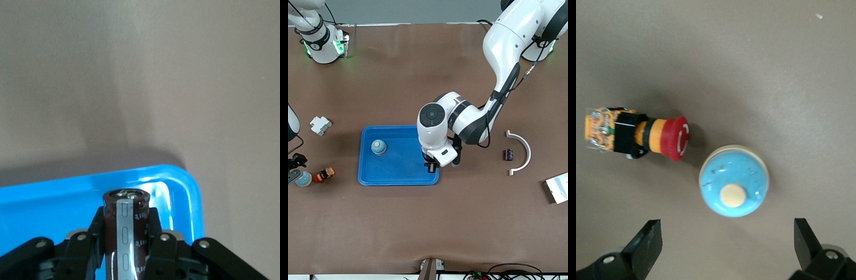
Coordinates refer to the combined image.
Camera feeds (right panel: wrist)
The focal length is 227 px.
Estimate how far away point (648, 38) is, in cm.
19.6
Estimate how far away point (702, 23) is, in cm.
19.4
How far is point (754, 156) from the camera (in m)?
0.21
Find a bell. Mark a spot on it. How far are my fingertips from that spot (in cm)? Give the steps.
Where the fingertips would meet: pixel (727, 223), depth ≈ 16.4 cm
Bell: pixel (734, 188), depth ≈ 18.2 cm
Ahead = object depth - fingertip depth = 18.2 - 16.4 = 1.8 cm
Right of the fingertips ≈ 0.4 cm
Down from the fingertips ≈ -2.1 cm
Total distance = sqrt(ahead^2 + right^2 + down^2) = sqrt(1.8^2 + 0.4^2 + (-2.1)^2) = 2.8 cm
